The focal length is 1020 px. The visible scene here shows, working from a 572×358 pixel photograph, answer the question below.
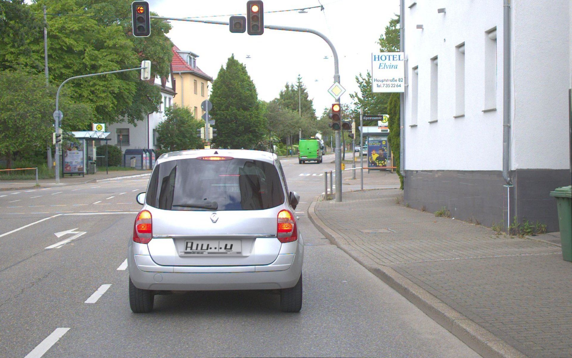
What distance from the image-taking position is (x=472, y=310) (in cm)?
943

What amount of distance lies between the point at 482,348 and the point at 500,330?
44 cm

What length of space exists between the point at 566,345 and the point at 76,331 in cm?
407

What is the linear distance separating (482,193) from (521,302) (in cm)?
993

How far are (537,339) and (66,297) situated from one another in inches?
204

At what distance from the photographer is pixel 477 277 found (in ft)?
38.3

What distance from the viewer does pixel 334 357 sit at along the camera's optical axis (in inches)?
307

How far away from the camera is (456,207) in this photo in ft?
70.2

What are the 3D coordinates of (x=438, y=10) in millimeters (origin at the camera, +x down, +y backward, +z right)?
(-3703, -23101, 3489)

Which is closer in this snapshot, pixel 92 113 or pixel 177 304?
pixel 177 304

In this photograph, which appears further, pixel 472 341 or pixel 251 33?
pixel 251 33

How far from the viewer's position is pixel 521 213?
16.7 metres

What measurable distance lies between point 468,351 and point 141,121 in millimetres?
71431

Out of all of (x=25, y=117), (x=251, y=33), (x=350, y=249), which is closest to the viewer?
(x=350, y=249)

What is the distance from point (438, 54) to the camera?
75.8 ft

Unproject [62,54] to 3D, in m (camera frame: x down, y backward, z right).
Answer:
(-8.36, -70.92, -15.42)

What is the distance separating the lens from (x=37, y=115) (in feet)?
189

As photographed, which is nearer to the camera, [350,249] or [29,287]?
[29,287]

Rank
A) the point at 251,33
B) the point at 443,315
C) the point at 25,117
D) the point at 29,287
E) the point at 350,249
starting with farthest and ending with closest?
the point at 25,117 > the point at 251,33 > the point at 350,249 > the point at 29,287 > the point at 443,315

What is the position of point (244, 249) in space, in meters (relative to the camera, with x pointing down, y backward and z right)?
(0.66, -9.12, -0.36)

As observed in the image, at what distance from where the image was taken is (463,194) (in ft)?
68.0

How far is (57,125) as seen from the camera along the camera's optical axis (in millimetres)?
57878

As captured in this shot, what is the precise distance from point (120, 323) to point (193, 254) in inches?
38.7
